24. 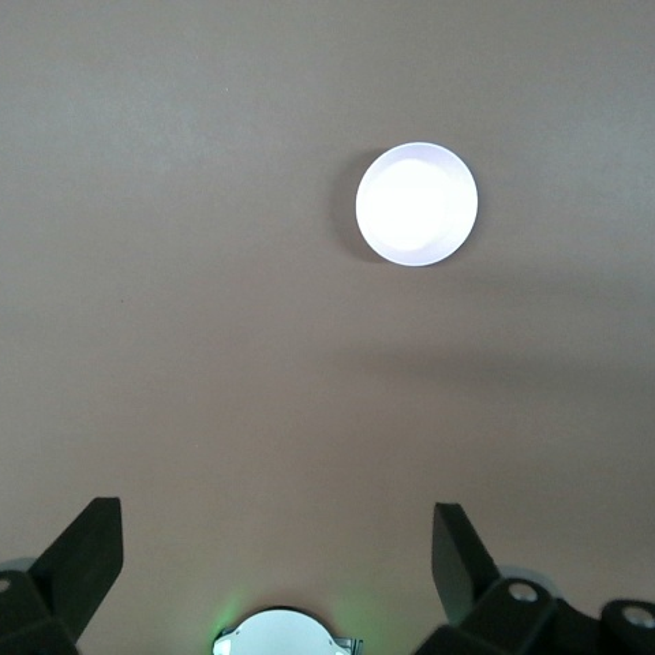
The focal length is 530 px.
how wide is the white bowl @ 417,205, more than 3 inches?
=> yes
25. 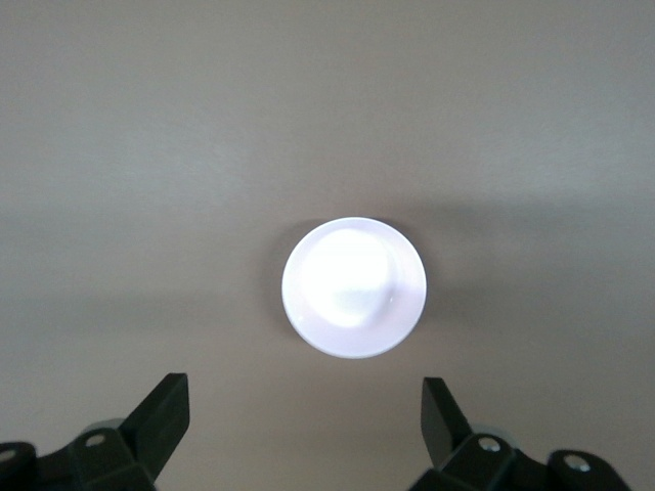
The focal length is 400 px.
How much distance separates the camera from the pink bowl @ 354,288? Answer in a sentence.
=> I'd say 14.7 inches.
